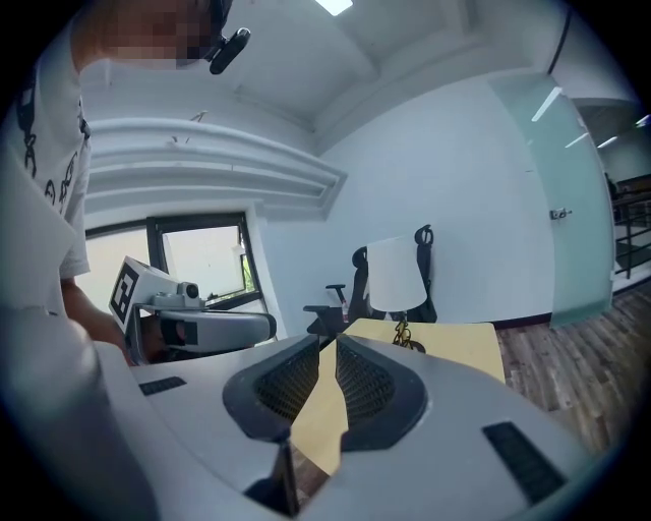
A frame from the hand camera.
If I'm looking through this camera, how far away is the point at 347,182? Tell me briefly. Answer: Looks like 176 cm.
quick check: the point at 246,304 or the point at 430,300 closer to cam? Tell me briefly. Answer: The point at 430,300, by the look of it.
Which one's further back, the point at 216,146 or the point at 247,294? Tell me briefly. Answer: The point at 247,294 is the more distant one.
